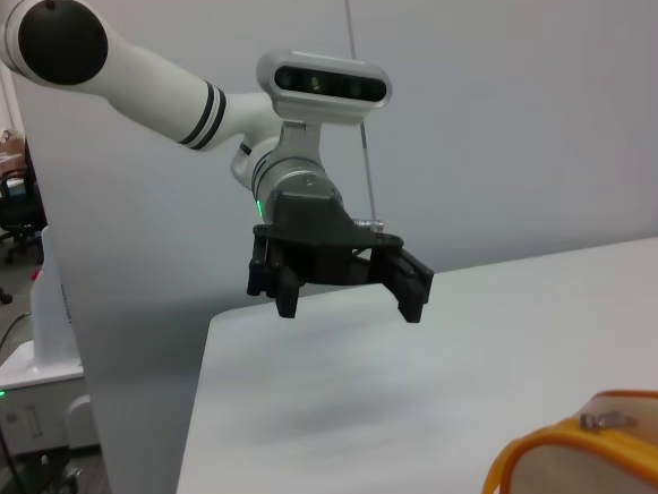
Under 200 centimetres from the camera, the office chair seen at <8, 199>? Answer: No
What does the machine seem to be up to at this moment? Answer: It seems to be holding its open gripper above a mostly bare surface, though no clear task is under way.
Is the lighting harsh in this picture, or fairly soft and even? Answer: Fairly soft and even
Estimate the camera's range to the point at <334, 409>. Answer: Approx. 55.5 centimetres
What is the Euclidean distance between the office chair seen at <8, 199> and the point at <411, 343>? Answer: Approx. 310.6 centimetres
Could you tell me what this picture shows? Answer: A white robot arm with a camera and a black gripper hangs over a white tabletop beside a grey partition, with part of an orange-trimmed zippered bag or pouch in the lower right corner.
